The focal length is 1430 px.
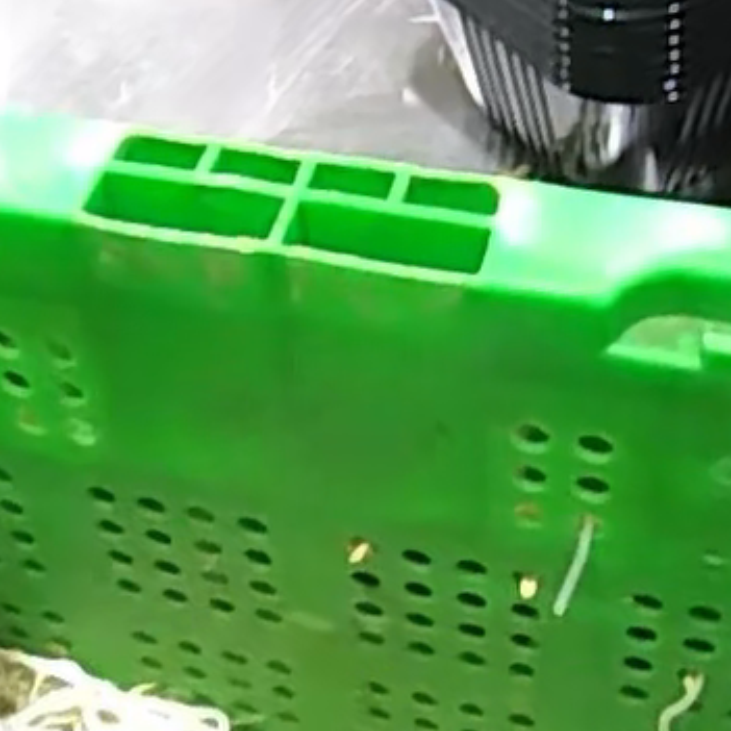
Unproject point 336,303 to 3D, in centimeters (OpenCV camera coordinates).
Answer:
(-0.6, -1.4, 30.9)

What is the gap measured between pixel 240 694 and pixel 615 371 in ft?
0.686

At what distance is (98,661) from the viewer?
468 mm

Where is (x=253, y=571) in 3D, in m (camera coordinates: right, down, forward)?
(-0.031, 0.056, 0.402)

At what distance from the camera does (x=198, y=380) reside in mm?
344

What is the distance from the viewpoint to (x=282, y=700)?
0.456m

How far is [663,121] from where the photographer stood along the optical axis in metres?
0.395

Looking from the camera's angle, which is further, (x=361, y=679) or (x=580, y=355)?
(x=361, y=679)

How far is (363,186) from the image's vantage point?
12.40 inches

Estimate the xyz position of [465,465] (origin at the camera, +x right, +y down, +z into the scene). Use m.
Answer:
(0.024, 0.023, 0.340)

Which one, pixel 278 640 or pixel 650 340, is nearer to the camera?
pixel 650 340

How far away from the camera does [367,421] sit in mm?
338

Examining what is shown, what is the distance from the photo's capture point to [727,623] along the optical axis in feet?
1.179

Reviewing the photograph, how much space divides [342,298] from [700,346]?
2.99 inches

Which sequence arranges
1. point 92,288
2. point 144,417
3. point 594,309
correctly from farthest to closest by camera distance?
point 144,417 > point 92,288 > point 594,309

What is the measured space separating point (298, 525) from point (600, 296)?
0.400 feet

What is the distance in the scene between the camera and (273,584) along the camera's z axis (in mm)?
403

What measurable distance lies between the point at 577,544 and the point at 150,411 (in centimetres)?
11.0

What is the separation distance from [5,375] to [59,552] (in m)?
0.081

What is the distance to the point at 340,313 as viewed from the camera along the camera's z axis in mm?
312

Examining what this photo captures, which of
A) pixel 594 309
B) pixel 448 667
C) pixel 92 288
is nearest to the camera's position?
pixel 594 309

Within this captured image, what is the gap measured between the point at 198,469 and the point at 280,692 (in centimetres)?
11.0

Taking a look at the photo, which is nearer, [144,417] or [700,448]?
[700,448]
